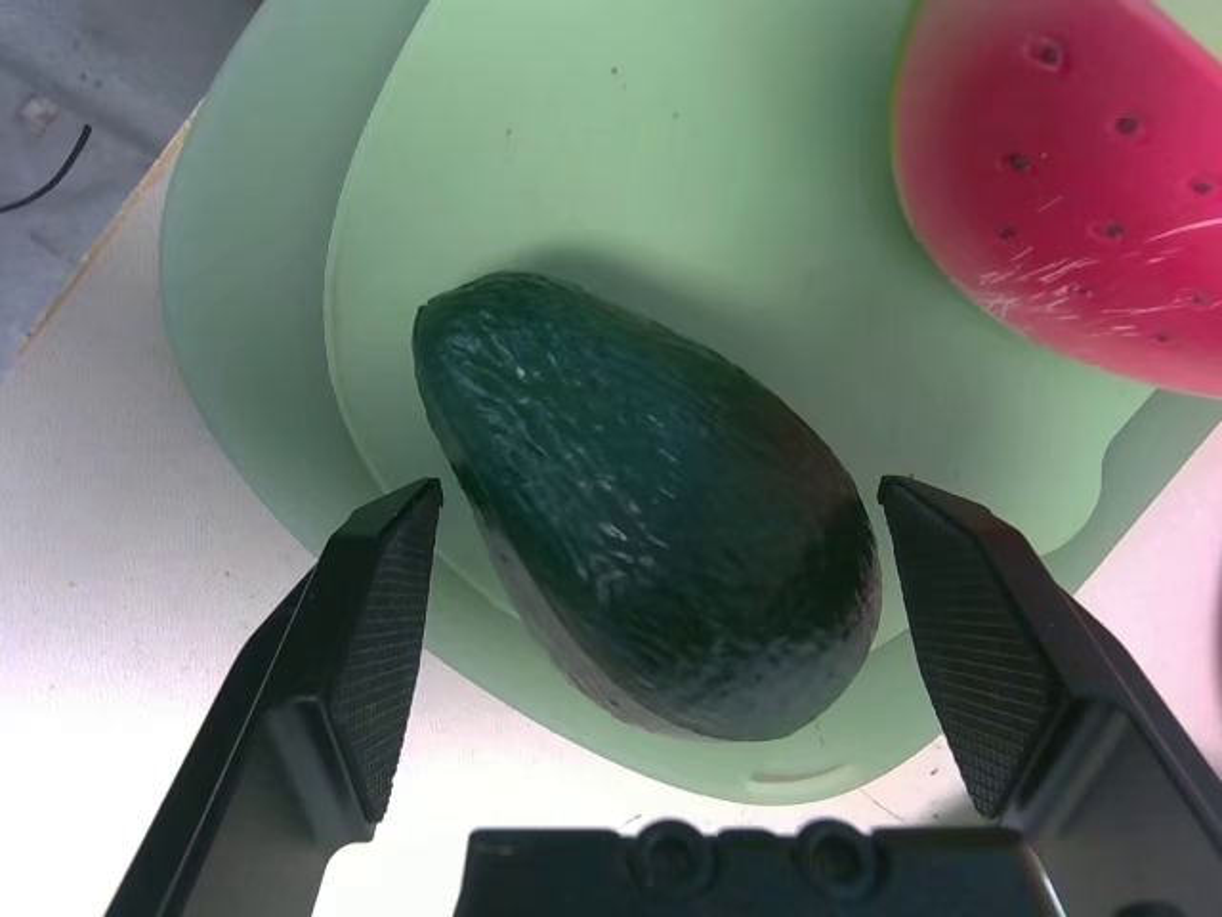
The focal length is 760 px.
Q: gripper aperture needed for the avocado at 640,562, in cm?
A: 5.5
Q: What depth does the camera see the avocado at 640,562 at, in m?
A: 0.103
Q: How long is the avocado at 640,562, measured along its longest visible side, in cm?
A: 8.2
